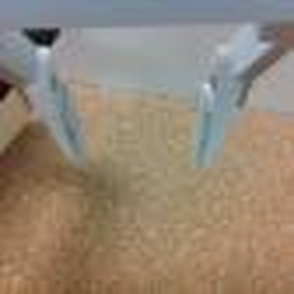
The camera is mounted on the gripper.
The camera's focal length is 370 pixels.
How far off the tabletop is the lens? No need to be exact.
246 millimetres

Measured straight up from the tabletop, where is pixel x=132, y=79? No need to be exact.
16 millimetres

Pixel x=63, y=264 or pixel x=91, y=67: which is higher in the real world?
Pixel x=91, y=67

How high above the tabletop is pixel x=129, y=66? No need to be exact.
33 millimetres

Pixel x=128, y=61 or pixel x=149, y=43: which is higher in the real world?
Pixel x=149, y=43

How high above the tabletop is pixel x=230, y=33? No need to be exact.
85 millimetres

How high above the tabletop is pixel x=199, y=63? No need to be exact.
48 millimetres

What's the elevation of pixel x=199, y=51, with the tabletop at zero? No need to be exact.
62 millimetres

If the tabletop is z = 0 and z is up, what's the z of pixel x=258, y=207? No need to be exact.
0 millimetres

